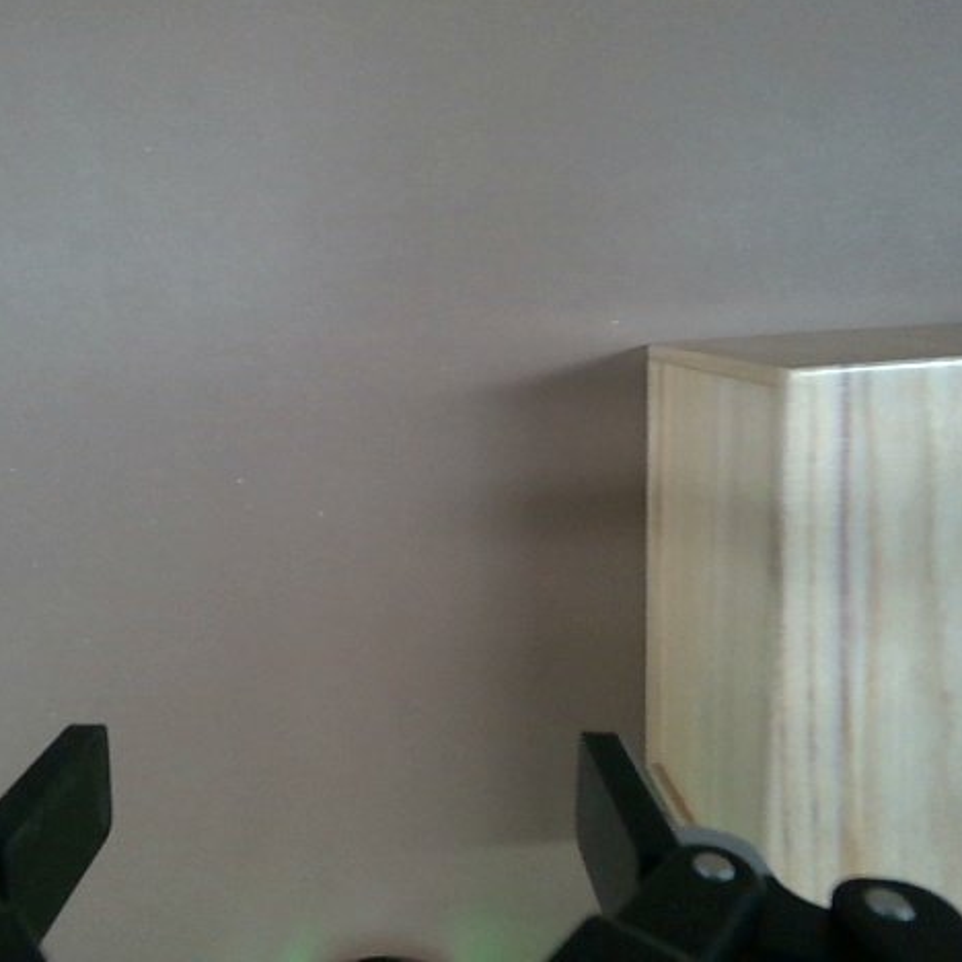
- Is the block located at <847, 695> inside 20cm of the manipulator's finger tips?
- nope
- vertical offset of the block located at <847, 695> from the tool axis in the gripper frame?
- down by 7.4cm
